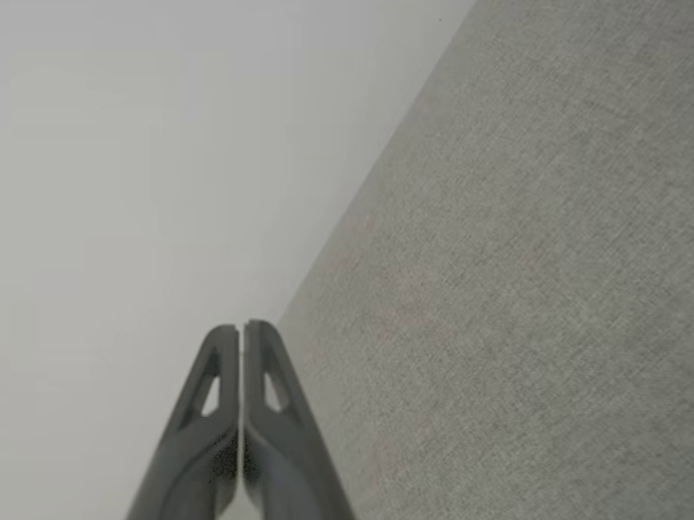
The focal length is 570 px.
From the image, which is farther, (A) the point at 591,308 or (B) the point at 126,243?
(B) the point at 126,243

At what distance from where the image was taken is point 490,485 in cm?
22.0

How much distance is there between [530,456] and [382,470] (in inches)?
3.29

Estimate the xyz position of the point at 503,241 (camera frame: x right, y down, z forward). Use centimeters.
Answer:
(6.5, -0.8, 25.9)

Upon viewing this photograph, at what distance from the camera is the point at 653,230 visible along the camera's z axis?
0.202 m

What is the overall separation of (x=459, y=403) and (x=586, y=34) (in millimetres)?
168

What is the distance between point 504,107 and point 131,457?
2.264 feet

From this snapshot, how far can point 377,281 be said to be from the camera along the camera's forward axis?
343 mm

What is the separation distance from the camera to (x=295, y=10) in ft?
1.721

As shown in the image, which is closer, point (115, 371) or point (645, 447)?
point (645, 447)

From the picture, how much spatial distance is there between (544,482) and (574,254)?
8.0 cm

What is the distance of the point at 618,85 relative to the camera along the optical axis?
23.6 centimetres

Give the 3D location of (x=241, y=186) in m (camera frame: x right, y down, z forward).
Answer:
(-0.114, -0.080, 0.604)

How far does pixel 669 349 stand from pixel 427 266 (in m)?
0.131

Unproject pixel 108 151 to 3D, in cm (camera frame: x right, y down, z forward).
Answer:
(-24.3, -11.2, 54.5)

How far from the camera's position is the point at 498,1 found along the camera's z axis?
357 millimetres

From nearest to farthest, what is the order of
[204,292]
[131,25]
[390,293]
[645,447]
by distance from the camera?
1. [645,447]
2. [390,293]
3. [131,25]
4. [204,292]

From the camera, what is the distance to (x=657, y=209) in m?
0.203

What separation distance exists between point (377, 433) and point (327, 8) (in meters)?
0.405

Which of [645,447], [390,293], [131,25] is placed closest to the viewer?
[645,447]

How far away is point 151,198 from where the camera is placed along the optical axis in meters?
0.584

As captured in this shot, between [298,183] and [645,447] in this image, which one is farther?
[298,183]

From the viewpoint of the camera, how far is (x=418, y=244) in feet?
1.044
